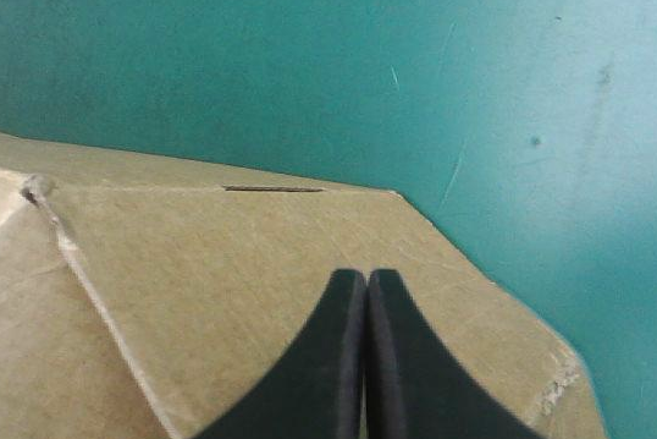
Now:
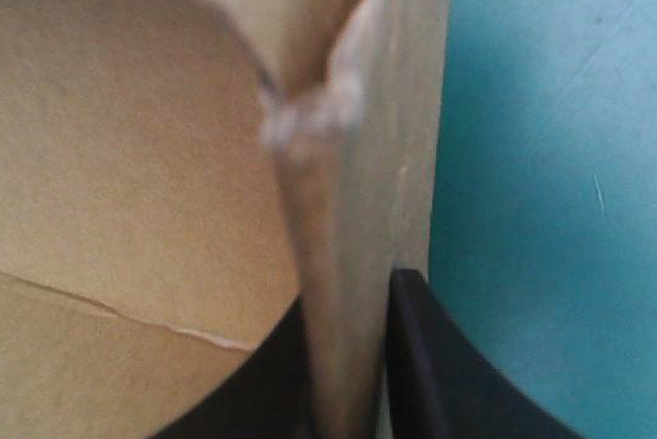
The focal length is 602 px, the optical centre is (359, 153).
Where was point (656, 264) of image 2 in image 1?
[431, 132]
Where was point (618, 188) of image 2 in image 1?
[405, 86]
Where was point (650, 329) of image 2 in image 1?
[431, 176]
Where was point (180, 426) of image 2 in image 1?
on the gripper
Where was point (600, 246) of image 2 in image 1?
[398, 126]
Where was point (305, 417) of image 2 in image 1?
on the gripper
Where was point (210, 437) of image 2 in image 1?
on the gripper
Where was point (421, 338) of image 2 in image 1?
on the gripper
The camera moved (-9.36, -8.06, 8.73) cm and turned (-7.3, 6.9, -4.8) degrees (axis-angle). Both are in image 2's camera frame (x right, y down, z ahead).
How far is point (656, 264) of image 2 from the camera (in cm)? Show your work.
Match in image 1: (431, 132)
Lens distortion: small
With the camera's turn undone = (431, 132) rotated by (7.3, -6.9, 4.8) degrees = (363, 58)
Parallax in x = 363 - 656 = -293 px
Pixels from centre = 363 - 359 = 4 px
Depth = (focal length × move right - pixels from centre × move ahead) / parallax = (602 × (-9.36) - 4 × 8.73) / (-293) = (-5634.72 - 34.92) / (-293) = -5669.64 / (-293) = 19.4 cm
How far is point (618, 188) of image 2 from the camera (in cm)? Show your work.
Match in image 1: (405, 86)
Lens distortion: small
With the camera's turn undone = (405, 86) rotated by (7.3, -6.9, 4.8) degrees = (341, 8)
Parallax in x = 341 - 618 = -277 px
Pixels from centre = 341 - 359 = -18 px
Depth = (focal length × move right - pixels from centre × move ahead) / parallax = (602 × (-9.36) - (-18) × 8.73) / (-277) = (-5634.72 - (-157.14)) / (-277) = -5477.58 / (-277) = 19.8 cm
